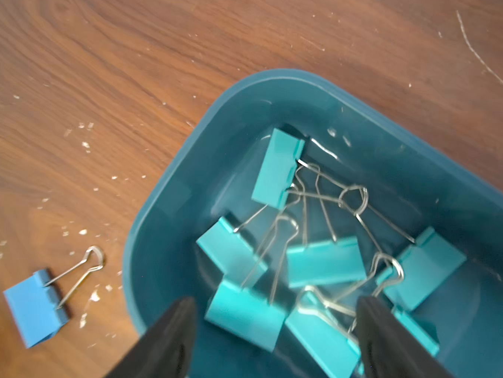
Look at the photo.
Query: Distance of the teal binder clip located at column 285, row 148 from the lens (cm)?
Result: 18.4 centimetres.
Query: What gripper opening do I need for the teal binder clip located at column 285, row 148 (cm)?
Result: 2.5 centimetres.
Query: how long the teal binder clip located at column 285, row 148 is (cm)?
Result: 5.0 centimetres.
